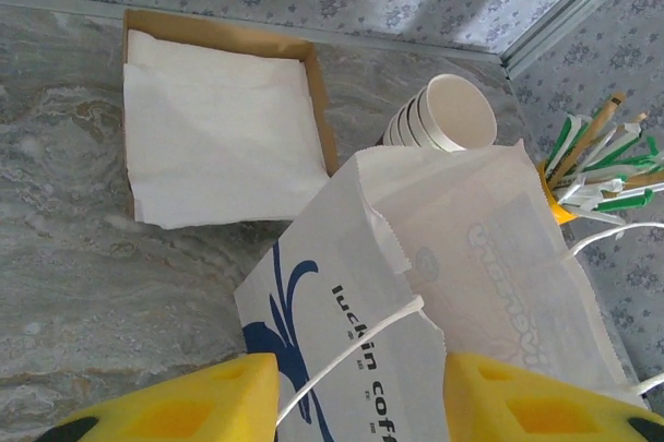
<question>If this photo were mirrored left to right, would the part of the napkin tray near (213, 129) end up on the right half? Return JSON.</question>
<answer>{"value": "yes"}</answer>
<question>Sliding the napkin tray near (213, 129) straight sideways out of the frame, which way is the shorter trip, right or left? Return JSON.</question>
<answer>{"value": "left"}</answer>
